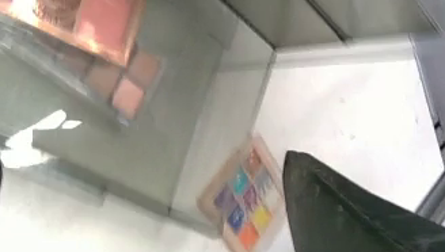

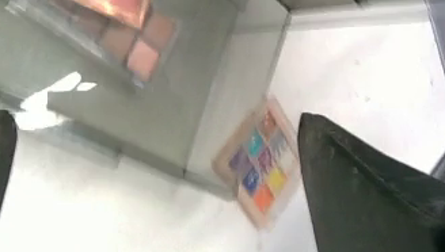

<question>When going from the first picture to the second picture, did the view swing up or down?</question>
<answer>down</answer>
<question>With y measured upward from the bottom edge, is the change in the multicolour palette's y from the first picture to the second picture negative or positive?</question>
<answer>positive</answer>
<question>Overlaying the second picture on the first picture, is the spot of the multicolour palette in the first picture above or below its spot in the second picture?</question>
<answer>below</answer>
